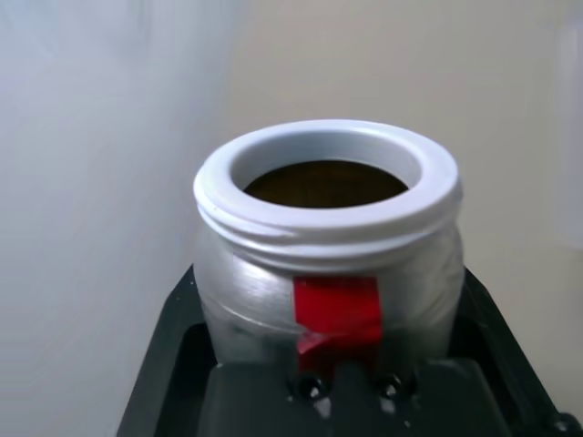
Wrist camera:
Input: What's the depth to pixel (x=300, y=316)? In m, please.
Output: 0.065
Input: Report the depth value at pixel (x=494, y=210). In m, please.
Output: 0.196
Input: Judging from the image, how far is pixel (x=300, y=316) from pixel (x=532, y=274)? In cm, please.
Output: 15.7
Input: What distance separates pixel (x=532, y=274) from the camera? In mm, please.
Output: 172
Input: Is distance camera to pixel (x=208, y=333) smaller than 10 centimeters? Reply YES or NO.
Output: YES
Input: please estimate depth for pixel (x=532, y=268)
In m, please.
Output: 0.173
